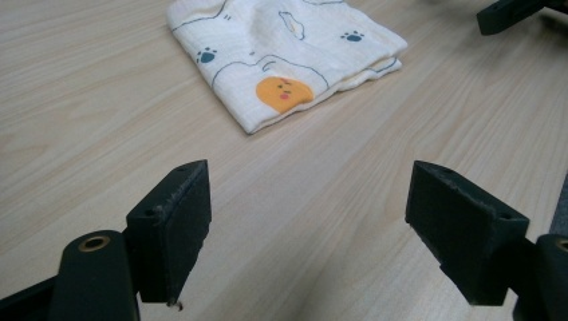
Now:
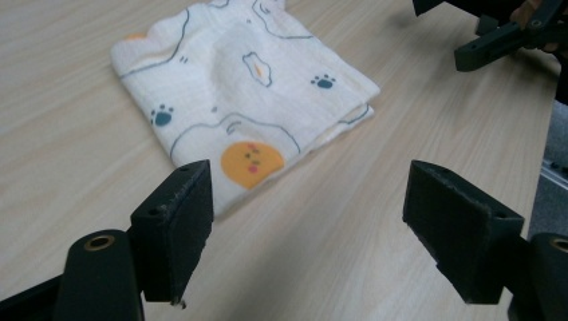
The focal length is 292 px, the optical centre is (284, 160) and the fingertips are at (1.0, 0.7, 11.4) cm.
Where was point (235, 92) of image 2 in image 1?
[271, 39]
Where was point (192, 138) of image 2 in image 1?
[231, 71]
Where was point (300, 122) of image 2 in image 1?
[330, 65]
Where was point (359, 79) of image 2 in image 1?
[387, 34]
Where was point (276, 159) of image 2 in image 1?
[306, 92]
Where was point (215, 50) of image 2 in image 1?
[254, 10]
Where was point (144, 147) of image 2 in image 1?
[189, 82]
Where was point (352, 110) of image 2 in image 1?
[380, 59]
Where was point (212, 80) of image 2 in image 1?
[251, 33]
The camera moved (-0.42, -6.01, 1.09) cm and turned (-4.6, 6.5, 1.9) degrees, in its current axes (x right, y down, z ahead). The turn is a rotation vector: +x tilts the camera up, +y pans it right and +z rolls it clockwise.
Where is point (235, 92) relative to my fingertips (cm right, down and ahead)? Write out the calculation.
Same point in image 1: (271, 39)
Lens distortion: small
Corrected for the turn = (271, 39) rotated by (4.6, -6.5, -1.9) degrees = (232, 10)
Disparity in y = 10 − 92 = -82 px
Pixels from centre = 10 − 160 = -150 px
Depth = (focal length × move down − pixels from centre × move ahead) ÷ disparity = (292 × (-6.01) − (-150) × 1.09) ÷ (-82) = (-1754.92 − (-163.5)) ÷ (-82) = -1591.42 ÷ (-82) = 19.4 cm
Right of the camera = (x − centre x) × depth ÷ focal length = (235 − 284) × 19.4 ÷ 292 = -3.3 cm
Down from the camera = (y − centre y) × depth ÷ focal length = (92 − 160) × 19.4 ÷ 292 = -4.5 cm
From the fingertips = (right, down, depth) − fingertips = (-3.3, -4.5, 19.4) − (1.0, 0.7, 11.4) = (-4.3, -5.2, 8.0) cm
If I closed now, would that point be between the fingertips? no
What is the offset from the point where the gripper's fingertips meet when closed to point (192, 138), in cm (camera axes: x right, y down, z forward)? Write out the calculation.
Same point in image 1: (231, 71)
Lens distortion: small
Corrected for the turn = (231, 71) rotated by (4.6, -6.5, -1.9) degrees = (190, 44)
Disparity in y = 44 − 138 = -94 px
Pixels from centre = 44 − 160 = -116 px
Depth = (focal length × move down − pixels from centre × move ahead) ÷ disparity = (292 × (-6.01) − (-116) × 1.09) ÷ (-94) = (-1754.92 − (-126.44)) ÷ (-94) = -1628.48 ÷ (-94) = 17.3 cm
Right of the camera = (x − centre x) × depth ÷ focal length = (192 − 284) × 17.3 ÷ 292 = -5.5 cm
Down from the camera = (y − centre y) × depth ÷ focal length = (138 − 160) × 17.3 ÷ 292 = -1.3 cm
From the fingertips = (right, down, depth) − fingertips = (-5.5, -1.3, 17.3) − (1.0, 0.7, 11.4) = (-6.5, -2.0, 5.9) cm
If I closed now, would that point be between the fingertips? no
